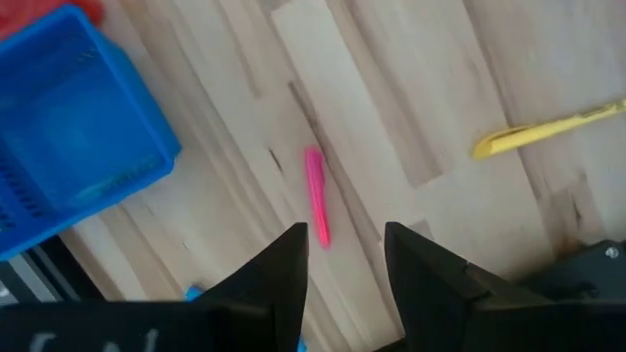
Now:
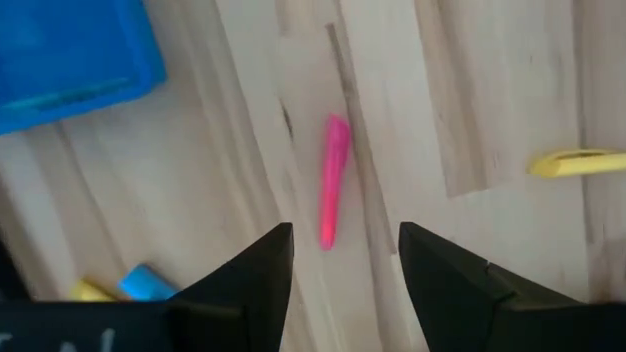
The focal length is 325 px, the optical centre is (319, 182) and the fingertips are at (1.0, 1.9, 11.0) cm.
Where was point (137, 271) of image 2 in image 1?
[190, 291]
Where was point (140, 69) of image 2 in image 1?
[160, 146]
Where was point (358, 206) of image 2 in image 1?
[343, 209]
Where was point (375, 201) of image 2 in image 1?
[355, 203]
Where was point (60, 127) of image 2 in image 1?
[121, 205]
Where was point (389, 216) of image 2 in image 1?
[369, 213]
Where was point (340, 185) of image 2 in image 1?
[324, 198]
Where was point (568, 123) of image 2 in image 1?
[493, 110]
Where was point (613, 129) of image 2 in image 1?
[531, 106]
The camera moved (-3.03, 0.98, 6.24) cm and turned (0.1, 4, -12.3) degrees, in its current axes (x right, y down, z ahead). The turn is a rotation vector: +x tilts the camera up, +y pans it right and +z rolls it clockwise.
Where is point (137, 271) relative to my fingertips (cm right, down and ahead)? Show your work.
Match in image 1: (190, 291)
Lens distortion: small
With the camera's turn undone = (190, 291) rotated by (-0.1, -4, 12.3) degrees = (142, 262)
Shift in y = 262 - 271 = -9 px, too small to triangulate
Depth by eye ≈ 21.3 cm
Right of the camera ≈ -12.1 cm
Down from the camera ≈ 5.9 cm
Offset = (right, down, depth) - fingertips = (-12.1, 5.9, 21.3) - (1.0, 1.9, 11.0) = (-13.1, 4.0, 10.3) cm
If I closed now, would that point be between the fingertips? no
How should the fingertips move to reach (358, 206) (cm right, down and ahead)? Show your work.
Match in image 1: (343, 209)
Lens distortion: small
With the camera's turn undone = (343, 209) rotated by (-0.1, -4, 12.3) degrees = (314, 212)
Shift in x = 314 - 358 = -44 px
Pixels from centre = 314 - 319 = -5 px
Depth = (focal length * move right - pixels from centre * move ahead) / shift = (325 * (-3.03) - (-5) * 6.24) / (-44) = (-984.75 - (-31.2)) / (-44) = -953.55 / (-44) = 21.7 cm
Right of the camera = (x - centre x) * depth / focal length = (358 - 319) * 21.7 / 325 = 2.6 cm
Down from the camera = (y - centre y) * depth / focal length = (206 - 182) * 21.7 / 325 = 1.6 cm
Offset = (right, down, depth) - fingertips = (2.6, 1.6, 21.7) - (1.0, 1.9, 11.0) = (1.6, -0.3, 10.7) cm
If I closed now, would that point be between the fingertips? no
